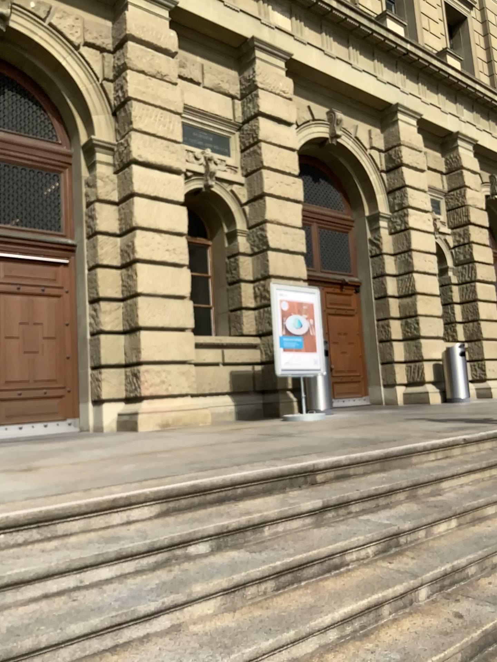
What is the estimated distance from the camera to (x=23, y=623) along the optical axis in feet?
6.22

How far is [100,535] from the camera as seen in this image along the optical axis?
244 centimetres

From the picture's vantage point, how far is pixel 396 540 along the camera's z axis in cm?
294

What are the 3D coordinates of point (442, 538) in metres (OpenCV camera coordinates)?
(1.06, 1.16, 3.03)

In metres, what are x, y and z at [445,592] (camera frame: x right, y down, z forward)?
(0.90, 1.23, 2.55)

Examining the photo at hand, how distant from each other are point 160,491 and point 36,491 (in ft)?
1.99

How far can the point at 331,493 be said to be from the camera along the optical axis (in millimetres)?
3291

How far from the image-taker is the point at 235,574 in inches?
91.7

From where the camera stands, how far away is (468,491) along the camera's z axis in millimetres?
3670

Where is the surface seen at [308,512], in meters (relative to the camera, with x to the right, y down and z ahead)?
(0.34, 1.04, 3.09)

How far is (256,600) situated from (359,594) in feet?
1.45

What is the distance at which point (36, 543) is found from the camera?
2311 millimetres

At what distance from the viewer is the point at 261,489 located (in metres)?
3.22

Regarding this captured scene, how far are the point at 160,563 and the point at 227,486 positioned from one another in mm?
818

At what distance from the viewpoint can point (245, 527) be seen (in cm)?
280
